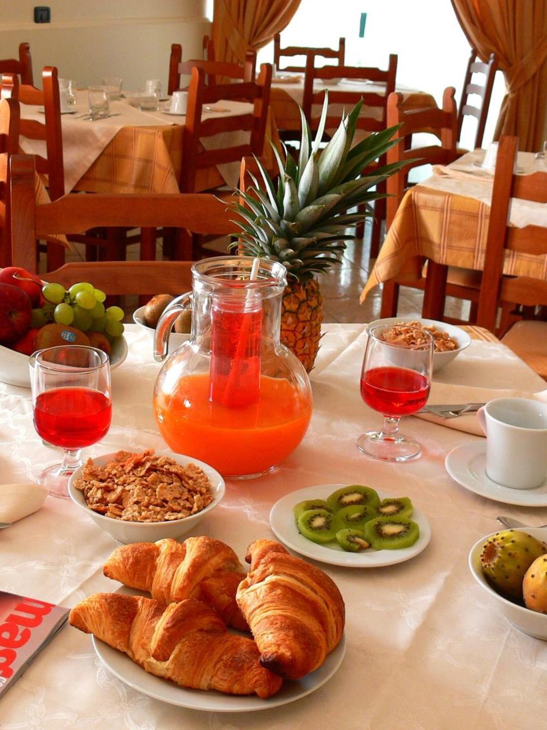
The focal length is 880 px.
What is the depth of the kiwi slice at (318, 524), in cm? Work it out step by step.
Endpoints: (296, 523), (334, 523)
Real size: about 3.8 cm
Size in the image = 334 - 296 = 38 px
Distance = focal length * real size / size in the image = 880 * 3.8 / 38 = 88.0 cm
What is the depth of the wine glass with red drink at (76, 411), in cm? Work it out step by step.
Endpoints: (62, 345), (67, 495)
Real size: about 16.5 cm
Size in the image = sqrt((67 - 62)^2 + (495 - 345)^2) = 150 px
Distance = focal length * real size / size in the image = 880 * 16.5 / 150 = 96.8 cm
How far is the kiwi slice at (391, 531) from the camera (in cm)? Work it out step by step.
Endpoints: (364, 533), (419, 532)
Real size: about 5.5 cm
Size in the image = sqrt((419 - 364)^2 + (533 - 532)^2) = 55 px
Distance = focal length * real size / size in the image = 880 * 5.5 / 55 = 88.0 cm
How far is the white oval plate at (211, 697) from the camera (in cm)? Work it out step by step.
Endpoints: (96, 656), (345, 659)
Real size: about 18.7 cm
Size in the image = sqrt((345 - 96)^2 + (659 - 656)^2) = 249 px
Distance = focal length * real size / size in the image = 880 * 18.7 / 249 = 66.1 cm
